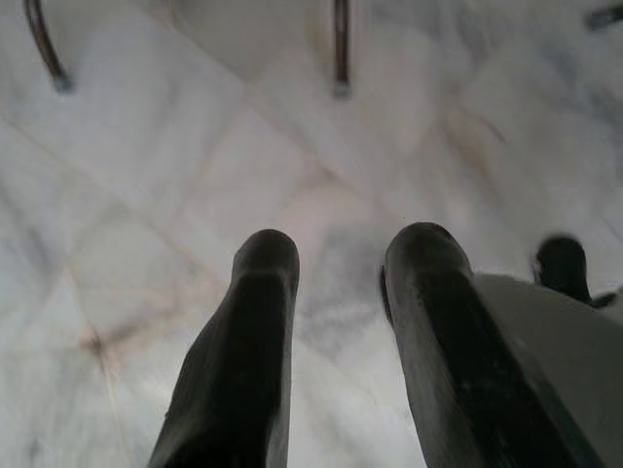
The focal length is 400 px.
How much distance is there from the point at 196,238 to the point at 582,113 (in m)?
0.598

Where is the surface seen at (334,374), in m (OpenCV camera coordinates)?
(0.029, 0.215, 0.610)

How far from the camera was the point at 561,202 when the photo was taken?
1.902 ft

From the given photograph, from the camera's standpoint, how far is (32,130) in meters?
0.633

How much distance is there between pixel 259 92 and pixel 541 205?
44.9 centimetres

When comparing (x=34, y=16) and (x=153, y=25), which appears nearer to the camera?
(x=34, y=16)

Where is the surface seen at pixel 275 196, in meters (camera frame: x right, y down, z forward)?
(-0.059, -0.056, 0.609)

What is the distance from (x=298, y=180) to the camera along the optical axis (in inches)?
23.85

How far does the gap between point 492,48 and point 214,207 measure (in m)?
0.473

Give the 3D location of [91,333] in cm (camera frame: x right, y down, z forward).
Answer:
(-35.1, 15.8, 62.9)

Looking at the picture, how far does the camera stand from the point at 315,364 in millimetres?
612

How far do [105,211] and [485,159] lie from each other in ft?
1.908

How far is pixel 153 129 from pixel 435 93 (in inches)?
16.99

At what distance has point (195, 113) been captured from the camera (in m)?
0.616

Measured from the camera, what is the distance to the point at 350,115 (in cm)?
59.8

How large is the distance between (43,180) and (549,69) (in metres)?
0.786

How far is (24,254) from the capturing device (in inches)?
25.01

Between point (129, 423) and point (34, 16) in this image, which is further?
point (129, 423)

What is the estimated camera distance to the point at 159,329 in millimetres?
621

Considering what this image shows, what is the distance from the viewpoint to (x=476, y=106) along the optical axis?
1.920 feet
